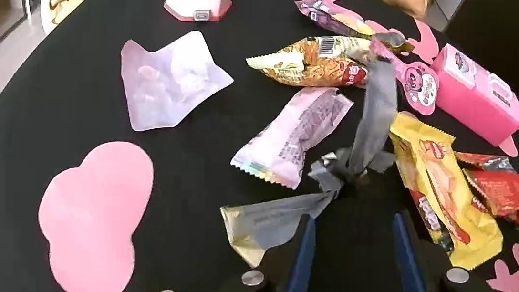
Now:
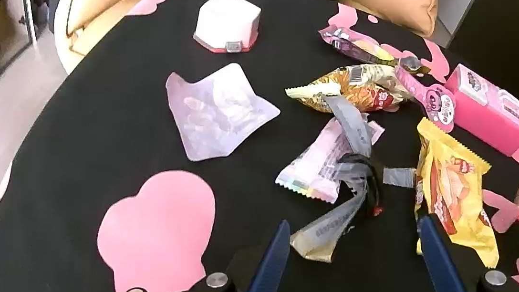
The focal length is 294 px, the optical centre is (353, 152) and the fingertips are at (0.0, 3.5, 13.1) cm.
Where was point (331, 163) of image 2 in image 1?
[294, 143]
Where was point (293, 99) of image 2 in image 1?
[254, 70]
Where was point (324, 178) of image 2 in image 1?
[285, 160]
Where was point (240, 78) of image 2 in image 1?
[201, 46]
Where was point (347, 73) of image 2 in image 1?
[316, 44]
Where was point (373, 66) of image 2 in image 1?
[347, 38]
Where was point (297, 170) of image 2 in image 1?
[256, 150]
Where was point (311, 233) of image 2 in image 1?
[248, 220]
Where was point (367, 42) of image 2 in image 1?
[348, 16]
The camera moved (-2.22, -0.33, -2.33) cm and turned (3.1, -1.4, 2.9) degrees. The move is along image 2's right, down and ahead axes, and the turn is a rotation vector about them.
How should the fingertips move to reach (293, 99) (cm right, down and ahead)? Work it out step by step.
Match in image 1: (254, 70)
Lens distortion: too large to triangulate
Estimated depth ≈ 24.1 cm
Right of the camera ≈ -5.1 cm
Down from the camera ≈ -4.5 cm
From the fingertips = (right, down, depth) − fingertips = (-5.1, -4.5, 24.1) − (0.0, 3.5, 13.1) = (-5.1, -8.0, 11.0) cm
Between the fingers? no
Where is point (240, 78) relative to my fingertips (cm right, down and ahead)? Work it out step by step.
Match in image 1: (201, 46)
Lens distortion: too large to triangulate
Estimated depth ≈ 21.5 cm
Right of the camera ≈ -8.9 cm
Down from the camera ≈ -5.9 cm
From the fingertips = (right, down, depth) − fingertips = (-8.9, -5.9, 21.5) − (0.0, 3.5, 13.1) = (-8.9, -9.4, 8.4) cm
Between the fingers? no
